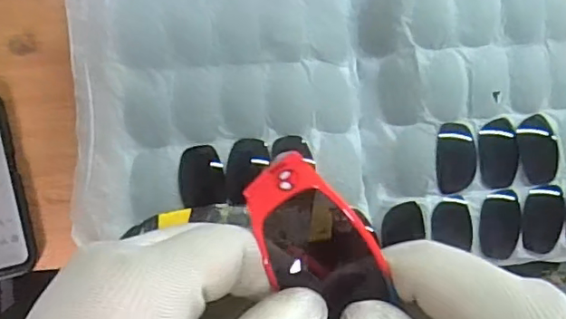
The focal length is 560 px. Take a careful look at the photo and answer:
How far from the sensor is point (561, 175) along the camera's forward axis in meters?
0.454

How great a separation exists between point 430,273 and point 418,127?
0.270 meters

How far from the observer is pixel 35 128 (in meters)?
0.520

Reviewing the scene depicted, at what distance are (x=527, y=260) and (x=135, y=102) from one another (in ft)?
1.083

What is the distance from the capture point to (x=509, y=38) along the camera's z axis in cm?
45.8

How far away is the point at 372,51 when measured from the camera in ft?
1.502

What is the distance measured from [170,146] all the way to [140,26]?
8.8 cm

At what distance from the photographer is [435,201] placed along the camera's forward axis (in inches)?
17.13

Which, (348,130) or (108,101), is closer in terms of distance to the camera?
(108,101)

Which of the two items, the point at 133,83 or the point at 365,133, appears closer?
the point at 133,83

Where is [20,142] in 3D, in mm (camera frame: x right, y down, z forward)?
(-238, -14, 514)

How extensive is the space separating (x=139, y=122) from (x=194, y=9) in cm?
9.3

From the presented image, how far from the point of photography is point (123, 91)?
1.345 feet

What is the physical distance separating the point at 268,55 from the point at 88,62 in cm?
13.1

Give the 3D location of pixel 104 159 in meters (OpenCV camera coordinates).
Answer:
(-0.129, 0.000, 0.407)

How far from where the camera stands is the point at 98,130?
406 millimetres

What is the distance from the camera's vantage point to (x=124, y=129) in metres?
0.411

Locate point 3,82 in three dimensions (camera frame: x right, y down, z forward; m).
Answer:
(-0.256, -0.069, 0.521)

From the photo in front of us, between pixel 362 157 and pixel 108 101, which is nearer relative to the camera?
pixel 108 101

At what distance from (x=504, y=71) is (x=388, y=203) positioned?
5.64 inches

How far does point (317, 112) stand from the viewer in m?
0.439
